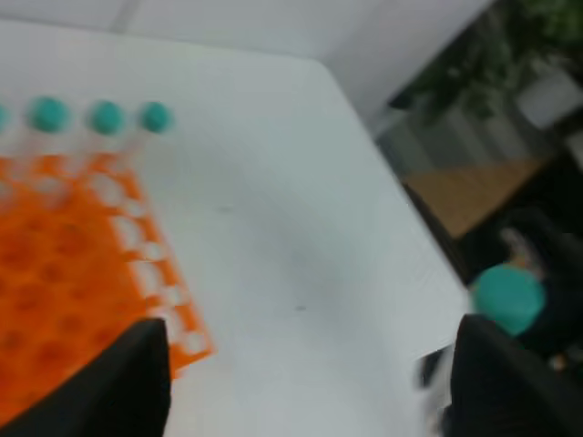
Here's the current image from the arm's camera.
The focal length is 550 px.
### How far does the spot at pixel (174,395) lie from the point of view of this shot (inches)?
About 16.1 inches.

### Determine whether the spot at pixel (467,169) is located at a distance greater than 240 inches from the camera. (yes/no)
No.

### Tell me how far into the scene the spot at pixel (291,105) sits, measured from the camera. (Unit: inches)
About 28.9 inches.

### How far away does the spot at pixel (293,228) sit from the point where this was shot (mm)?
About 600 millimeters.

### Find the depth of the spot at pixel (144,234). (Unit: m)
About 0.456 meters.

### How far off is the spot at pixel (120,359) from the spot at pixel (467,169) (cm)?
About 299.4 centimeters.

